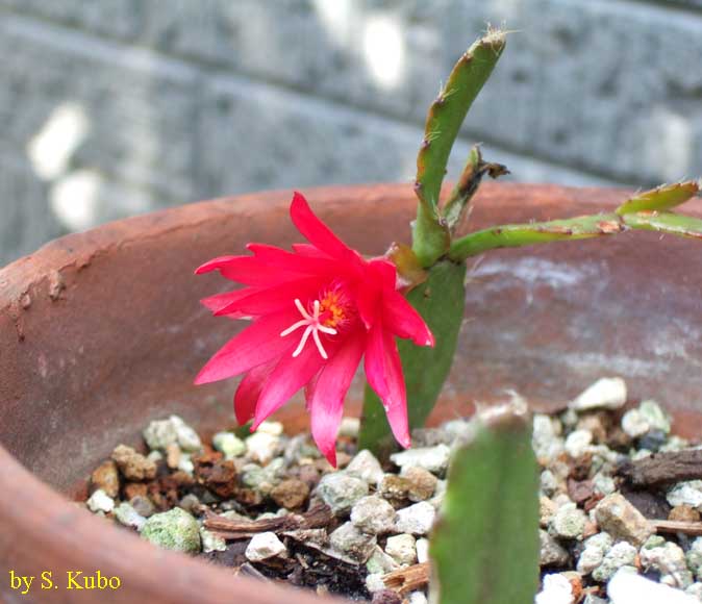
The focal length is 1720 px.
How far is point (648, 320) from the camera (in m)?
0.372
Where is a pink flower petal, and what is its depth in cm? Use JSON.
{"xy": [334, 394], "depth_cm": 31.1}
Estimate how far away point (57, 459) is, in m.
0.331
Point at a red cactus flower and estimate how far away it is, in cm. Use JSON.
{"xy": [312, 328], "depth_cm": 31.2}
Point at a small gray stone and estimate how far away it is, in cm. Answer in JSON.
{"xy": [622, 520], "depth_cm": 31.9}
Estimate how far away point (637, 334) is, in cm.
37.4
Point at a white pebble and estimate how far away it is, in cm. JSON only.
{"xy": [424, 458], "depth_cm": 34.4}
